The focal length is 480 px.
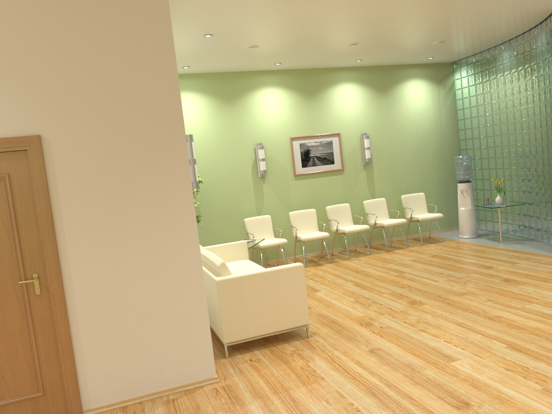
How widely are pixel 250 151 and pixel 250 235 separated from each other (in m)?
1.45

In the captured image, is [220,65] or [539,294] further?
[220,65]

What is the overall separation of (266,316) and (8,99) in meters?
2.78

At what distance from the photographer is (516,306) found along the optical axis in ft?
16.1

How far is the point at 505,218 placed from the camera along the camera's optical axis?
8.70 metres

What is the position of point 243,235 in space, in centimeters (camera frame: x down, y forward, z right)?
(50, 824, -56)

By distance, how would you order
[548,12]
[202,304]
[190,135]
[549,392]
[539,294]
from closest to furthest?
[549,392]
[202,304]
[190,135]
[539,294]
[548,12]

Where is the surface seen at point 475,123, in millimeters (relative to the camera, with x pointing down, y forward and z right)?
(-1598, 9170, 3821)

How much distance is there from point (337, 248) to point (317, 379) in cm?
517

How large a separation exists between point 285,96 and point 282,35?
226 centimetres

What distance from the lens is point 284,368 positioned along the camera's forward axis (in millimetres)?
4054

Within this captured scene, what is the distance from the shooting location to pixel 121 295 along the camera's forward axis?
3.66 m

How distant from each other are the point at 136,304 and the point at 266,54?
15.2 ft

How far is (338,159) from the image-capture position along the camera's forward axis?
8788 millimetres

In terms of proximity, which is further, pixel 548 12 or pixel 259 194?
pixel 259 194

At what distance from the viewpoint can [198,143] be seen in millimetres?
7906

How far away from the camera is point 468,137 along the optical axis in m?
9.39

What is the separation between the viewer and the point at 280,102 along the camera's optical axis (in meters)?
8.36

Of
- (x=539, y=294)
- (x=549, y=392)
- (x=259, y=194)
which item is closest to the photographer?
(x=549, y=392)

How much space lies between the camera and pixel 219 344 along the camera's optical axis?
4.81 meters

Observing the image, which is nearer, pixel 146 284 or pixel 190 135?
pixel 146 284

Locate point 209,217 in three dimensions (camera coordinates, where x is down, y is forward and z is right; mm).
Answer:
(177, 8031, -1109)

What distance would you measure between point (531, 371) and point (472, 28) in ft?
16.9
